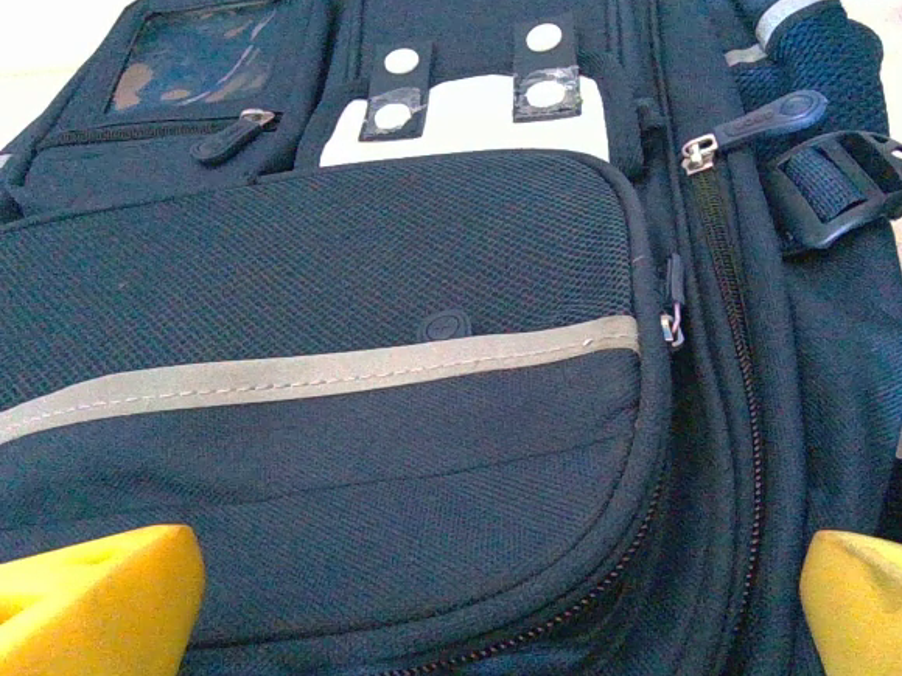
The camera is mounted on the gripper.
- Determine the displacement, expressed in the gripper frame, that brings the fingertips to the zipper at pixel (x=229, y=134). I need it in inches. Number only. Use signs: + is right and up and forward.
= -4.2, +1.5, +7.0
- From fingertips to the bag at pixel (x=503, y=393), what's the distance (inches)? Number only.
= 1.7
